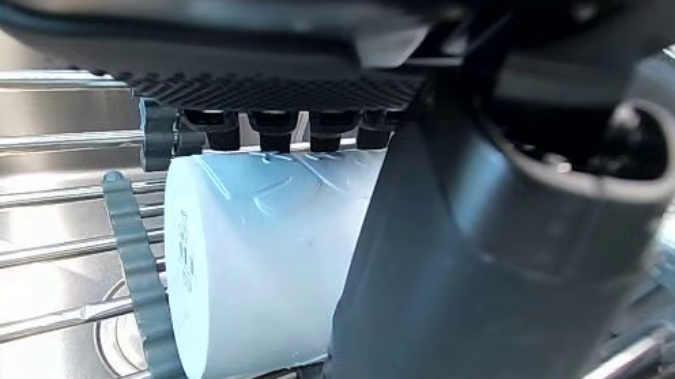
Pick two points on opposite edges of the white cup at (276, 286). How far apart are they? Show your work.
Real size ≈ 5.1 cm
Opposite edges: (273, 154), (278, 369)
Size in pixels = √((278 − 273)² + (369 − 154)²) = 215 px
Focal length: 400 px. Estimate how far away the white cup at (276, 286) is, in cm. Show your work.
Distance from the camera = focal length × real size ÷ size in pixels = 400 × 5.1 ÷ 215 = 9.5 cm
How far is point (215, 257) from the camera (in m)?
0.083
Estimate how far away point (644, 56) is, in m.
0.045
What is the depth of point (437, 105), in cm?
5.1
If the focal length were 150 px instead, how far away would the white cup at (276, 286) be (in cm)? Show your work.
Distance from the camera = focal length × real size ÷ size in pixels = 150 × 5.1 ÷ 215 = 3.6 cm
